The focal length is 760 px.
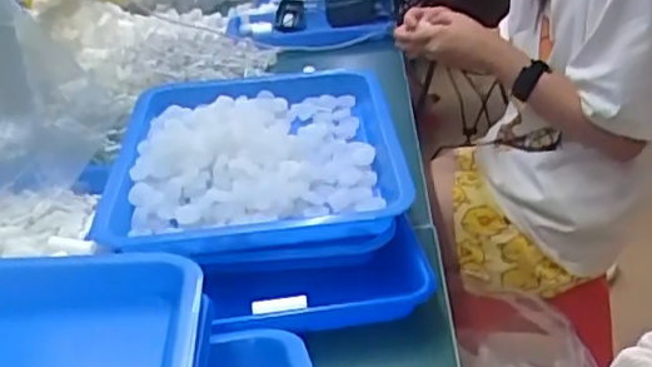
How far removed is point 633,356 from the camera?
1.126 feet

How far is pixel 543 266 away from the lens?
46.72 inches

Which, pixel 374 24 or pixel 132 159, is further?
pixel 374 24

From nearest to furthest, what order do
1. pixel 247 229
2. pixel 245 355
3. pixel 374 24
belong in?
pixel 245 355, pixel 247 229, pixel 374 24

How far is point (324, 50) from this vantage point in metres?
1.455

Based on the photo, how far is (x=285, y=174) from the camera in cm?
69.4

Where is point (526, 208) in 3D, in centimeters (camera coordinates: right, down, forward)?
(30.2, 3.8, 114.5)

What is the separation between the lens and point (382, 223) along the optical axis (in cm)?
60.3

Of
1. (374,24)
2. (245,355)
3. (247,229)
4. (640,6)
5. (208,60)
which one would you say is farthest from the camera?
(374,24)

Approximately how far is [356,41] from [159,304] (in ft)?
3.335

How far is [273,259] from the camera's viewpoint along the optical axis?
61.6cm

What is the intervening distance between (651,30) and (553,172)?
0.843 ft

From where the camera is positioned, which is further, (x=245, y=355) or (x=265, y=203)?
(x=265, y=203)

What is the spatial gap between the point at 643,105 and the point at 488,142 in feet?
1.042

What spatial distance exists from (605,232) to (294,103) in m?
0.589

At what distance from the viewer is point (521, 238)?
118.0cm

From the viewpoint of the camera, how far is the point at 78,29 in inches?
50.00

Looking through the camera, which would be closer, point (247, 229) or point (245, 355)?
point (245, 355)

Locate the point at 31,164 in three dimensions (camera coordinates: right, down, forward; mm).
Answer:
(-297, -19, 785)

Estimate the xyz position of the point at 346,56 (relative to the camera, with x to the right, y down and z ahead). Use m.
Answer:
(0.036, -0.228, 1.384)

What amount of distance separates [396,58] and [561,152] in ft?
1.146

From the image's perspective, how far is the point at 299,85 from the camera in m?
0.866

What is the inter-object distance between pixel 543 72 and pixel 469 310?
407 mm
